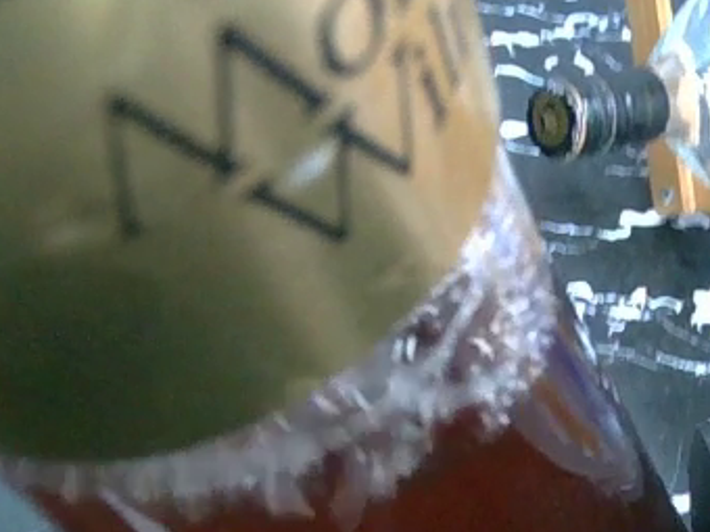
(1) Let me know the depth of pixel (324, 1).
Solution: Approximately 5.2 centimeters.
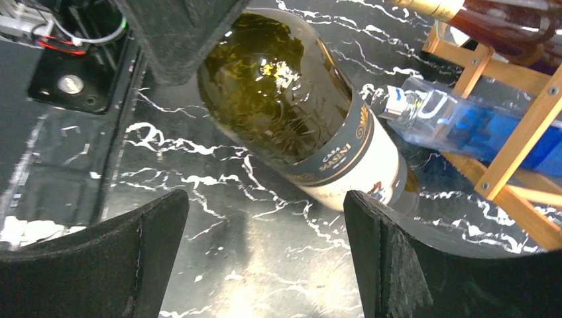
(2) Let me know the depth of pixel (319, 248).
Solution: Approximately 32.2 centimeters.
